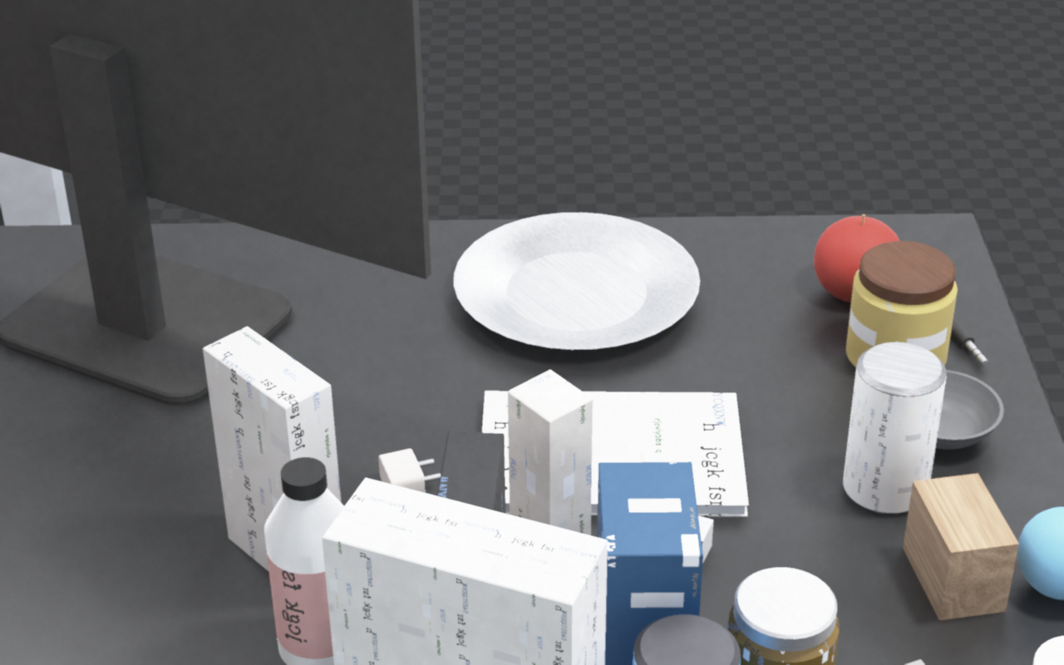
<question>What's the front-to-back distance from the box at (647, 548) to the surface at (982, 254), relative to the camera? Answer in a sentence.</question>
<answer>That's about 56 centimetres.</answer>
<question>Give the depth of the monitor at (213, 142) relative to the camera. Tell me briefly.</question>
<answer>Estimated at 147 centimetres.</answer>
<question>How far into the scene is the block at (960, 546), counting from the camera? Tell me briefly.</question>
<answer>Roughly 129 centimetres from the viewpoint.</answer>
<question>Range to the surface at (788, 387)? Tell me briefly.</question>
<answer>Roughly 155 centimetres from the viewpoint.</answer>
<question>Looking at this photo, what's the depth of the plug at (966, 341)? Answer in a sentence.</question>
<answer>It's about 159 centimetres away.</answer>
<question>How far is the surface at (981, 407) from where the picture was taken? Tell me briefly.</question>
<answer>Around 151 centimetres.</answer>
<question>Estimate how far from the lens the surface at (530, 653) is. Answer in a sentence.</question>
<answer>The depth is 108 centimetres.</answer>
